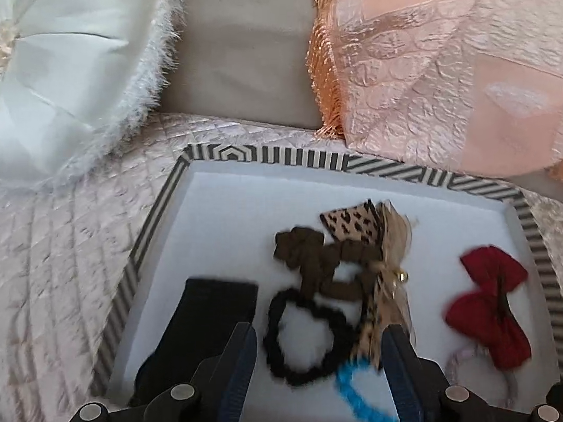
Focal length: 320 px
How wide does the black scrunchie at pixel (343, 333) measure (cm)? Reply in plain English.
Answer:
In reality, the black scrunchie at pixel (343, 333) is 6 cm wide.
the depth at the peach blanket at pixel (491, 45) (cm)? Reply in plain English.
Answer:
From the viewpoint of this photo, the peach blanket at pixel (491, 45) is 24 cm away.
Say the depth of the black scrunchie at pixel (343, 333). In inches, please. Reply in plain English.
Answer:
The camera is separated from the black scrunchie at pixel (343, 333) by 8 in.
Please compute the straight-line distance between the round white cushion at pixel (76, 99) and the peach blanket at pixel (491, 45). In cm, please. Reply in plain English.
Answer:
The round white cushion at pixel (76, 99) and the peach blanket at pixel (491, 45) are 41 cm apart.
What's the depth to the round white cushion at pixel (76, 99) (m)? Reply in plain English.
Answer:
The round white cushion at pixel (76, 99) appears at a camera distance of 0.21 m.
